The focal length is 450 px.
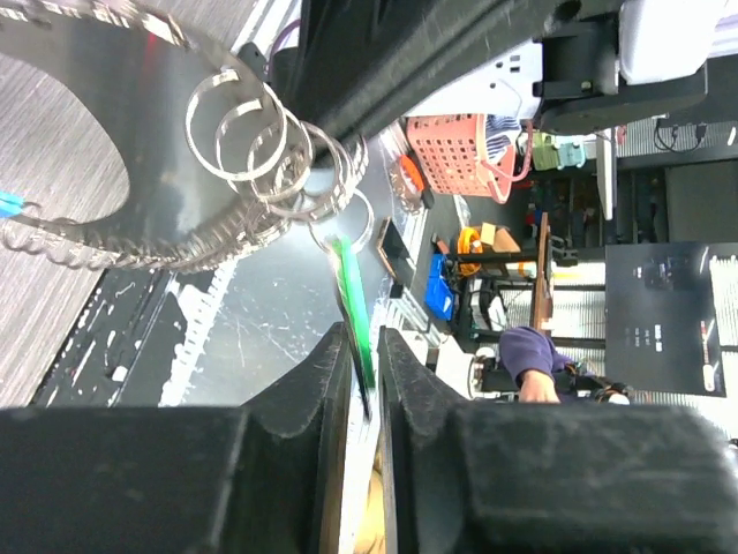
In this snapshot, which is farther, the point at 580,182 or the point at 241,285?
the point at 580,182

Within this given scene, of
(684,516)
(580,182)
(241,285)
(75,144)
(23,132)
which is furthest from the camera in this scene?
(580,182)

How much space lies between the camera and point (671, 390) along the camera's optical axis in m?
3.04

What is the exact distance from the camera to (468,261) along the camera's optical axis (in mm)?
3383

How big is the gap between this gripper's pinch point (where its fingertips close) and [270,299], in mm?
445

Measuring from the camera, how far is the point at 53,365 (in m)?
0.35

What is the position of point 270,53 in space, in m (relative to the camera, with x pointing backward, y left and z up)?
(-0.578, 0.128, 0.290)

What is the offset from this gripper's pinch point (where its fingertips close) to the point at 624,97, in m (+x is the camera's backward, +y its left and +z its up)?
(-0.210, -0.207, 0.163)

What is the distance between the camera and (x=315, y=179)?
115mm

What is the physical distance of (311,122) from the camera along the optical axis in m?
0.12

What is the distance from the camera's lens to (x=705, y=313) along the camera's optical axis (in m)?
3.18

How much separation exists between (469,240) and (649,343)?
149.7 centimetres

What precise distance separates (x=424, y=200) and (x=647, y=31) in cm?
73.4

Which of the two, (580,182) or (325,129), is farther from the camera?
(580,182)

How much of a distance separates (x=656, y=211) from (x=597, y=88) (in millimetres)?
4278

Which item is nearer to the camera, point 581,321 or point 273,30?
point 273,30

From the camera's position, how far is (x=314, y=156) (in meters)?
0.12

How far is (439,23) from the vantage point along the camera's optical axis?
0.11 m

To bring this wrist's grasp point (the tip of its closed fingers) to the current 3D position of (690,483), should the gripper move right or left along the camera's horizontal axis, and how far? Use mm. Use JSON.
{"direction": "right", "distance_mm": 25}

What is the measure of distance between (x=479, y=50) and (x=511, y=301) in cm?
371.1

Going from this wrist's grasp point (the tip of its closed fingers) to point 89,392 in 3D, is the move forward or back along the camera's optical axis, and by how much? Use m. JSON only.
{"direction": "forward", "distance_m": 0.227}

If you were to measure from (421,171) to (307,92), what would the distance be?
926 mm

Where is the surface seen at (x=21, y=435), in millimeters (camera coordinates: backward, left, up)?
(-33, 26, -12)

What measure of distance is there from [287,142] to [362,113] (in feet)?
0.07

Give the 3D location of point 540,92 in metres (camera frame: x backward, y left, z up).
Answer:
(-0.381, -0.145, 0.158)

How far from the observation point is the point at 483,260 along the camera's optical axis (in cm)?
336.0

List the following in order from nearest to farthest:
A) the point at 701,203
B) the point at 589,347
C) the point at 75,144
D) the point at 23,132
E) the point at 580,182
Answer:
the point at 23,132
the point at 75,144
the point at 589,347
the point at 701,203
the point at 580,182
